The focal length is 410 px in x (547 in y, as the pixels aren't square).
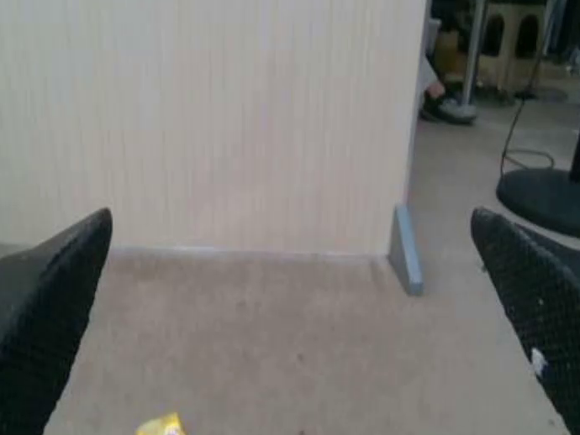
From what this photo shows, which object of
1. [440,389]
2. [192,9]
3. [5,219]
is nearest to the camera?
[440,389]

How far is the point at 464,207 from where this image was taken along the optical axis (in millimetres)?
1339

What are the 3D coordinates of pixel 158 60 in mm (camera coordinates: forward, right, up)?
(857, -282, 252)

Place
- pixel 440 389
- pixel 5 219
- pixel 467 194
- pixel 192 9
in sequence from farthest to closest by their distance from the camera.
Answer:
pixel 467 194 → pixel 5 219 → pixel 192 9 → pixel 440 389

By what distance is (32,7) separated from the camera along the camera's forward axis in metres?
0.801

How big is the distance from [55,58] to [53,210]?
282mm

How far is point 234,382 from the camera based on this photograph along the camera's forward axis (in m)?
0.678

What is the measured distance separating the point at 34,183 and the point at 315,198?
675 millimetres

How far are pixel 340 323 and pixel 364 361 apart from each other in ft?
0.316

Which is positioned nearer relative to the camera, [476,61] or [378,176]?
[378,176]

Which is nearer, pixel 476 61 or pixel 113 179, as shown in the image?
pixel 113 179

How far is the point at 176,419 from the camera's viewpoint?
1.847 feet

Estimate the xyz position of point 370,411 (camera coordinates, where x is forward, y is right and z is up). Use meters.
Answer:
(0.653, 0.123, -0.227)

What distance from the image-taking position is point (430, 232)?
1.177 metres

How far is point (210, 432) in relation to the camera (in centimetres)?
59.4

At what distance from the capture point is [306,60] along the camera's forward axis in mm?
879

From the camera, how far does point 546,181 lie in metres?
1.421

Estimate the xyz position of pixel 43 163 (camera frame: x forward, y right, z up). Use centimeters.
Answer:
(91.7, -57.9, 9.5)

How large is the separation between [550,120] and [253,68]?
2.281m

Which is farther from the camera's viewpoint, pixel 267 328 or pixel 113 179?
pixel 113 179

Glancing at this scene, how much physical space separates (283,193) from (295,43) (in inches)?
10.28

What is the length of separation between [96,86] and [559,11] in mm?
4654

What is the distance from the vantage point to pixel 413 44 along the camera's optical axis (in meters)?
0.883
